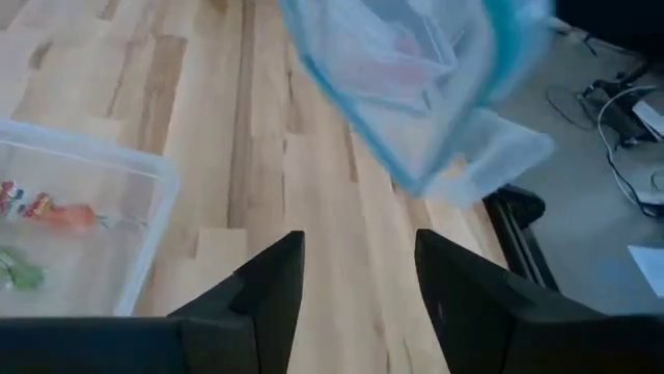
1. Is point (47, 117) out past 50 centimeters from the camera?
nope
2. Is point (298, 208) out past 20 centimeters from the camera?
yep
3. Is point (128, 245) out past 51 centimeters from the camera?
nope
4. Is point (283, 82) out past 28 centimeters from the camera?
yep
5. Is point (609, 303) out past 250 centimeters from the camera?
nope
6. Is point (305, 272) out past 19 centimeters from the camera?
yep
